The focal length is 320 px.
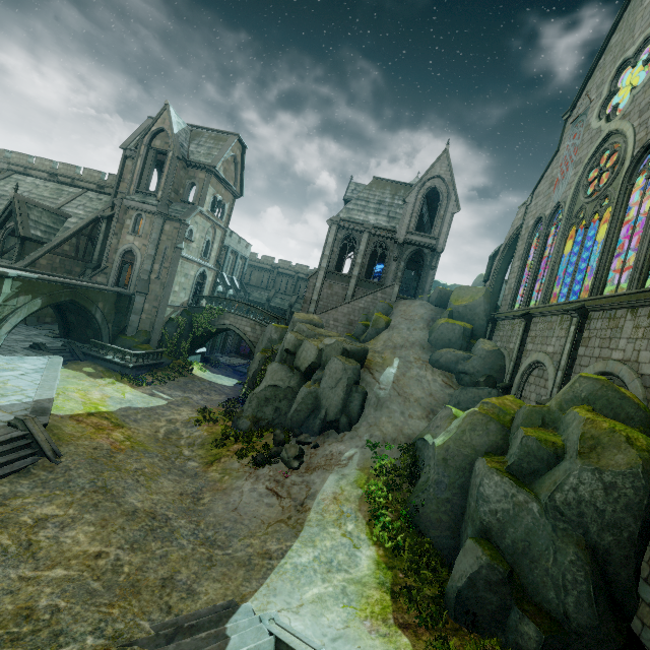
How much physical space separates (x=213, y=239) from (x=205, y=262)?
2684 millimetres

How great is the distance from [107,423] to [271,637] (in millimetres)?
13556

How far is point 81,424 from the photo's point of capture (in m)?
15.5

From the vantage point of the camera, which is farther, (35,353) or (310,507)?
(35,353)

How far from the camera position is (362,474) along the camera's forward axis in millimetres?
14273

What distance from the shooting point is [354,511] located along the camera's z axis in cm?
1260

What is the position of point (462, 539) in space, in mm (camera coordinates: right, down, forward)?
(4512, 7043, 10656)

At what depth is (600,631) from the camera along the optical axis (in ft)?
24.3

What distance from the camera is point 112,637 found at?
693 centimetres

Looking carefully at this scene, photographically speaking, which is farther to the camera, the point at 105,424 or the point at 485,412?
the point at 105,424

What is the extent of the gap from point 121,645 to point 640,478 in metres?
12.1

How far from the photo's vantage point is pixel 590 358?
13.3 m

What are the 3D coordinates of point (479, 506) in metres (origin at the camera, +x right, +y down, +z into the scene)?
(4.67, 5.47, 9.80)

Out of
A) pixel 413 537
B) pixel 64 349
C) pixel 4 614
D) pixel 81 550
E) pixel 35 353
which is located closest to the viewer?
pixel 4 614

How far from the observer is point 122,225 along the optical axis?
29.2 metres

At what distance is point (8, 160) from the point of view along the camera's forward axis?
1390 inches

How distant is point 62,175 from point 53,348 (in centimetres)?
2242

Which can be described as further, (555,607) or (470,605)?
(470,605)

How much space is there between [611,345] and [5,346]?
32524mm

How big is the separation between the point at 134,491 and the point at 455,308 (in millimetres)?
22942

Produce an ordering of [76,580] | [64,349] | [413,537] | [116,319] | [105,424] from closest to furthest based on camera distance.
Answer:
[76,580]
[413,537]
[105,424]
[64,349]
[116,319]

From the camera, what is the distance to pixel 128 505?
11141mm

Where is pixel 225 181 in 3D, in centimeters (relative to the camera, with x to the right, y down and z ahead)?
(-992, -1440, 3256)
